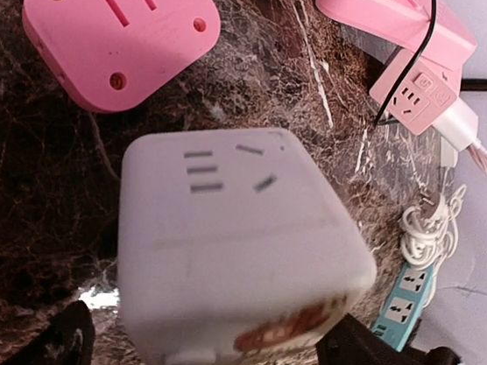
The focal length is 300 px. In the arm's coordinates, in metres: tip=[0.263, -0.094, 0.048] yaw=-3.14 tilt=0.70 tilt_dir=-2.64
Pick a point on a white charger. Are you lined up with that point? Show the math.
White charger: pixel (240, 199)
Where the gripper would land if it went straight down: (154, 282)
Offset right in the image ≈ 0.004 m
Offset up in the image ≈ 0.045 m
Image right, in the arm's axes = (cos(yaw), sin(yaw)) = (cos(-3.14), sin(-3.14)) = (-1.000, -0.002)
Image up, in the arm's axes = (-sin(yaw), cos(yaw)) = (0.002, -1.000)
Move = offset right × image right + offset up × image up = 0.004 × (-1.000, -0.002) + 0.045 × (0.002, -1.000) = (-0.004, -0.045) m
New position = tip + move = (0.263, -0.094) + (-0.004, -0.045) = (0.259, -0.139) m
Length of the move = √((-0.004)² + (-0.045)²) = 0.045 m
Lined up (within 0.02 m)? 0.045 ≥ 0.02, so no
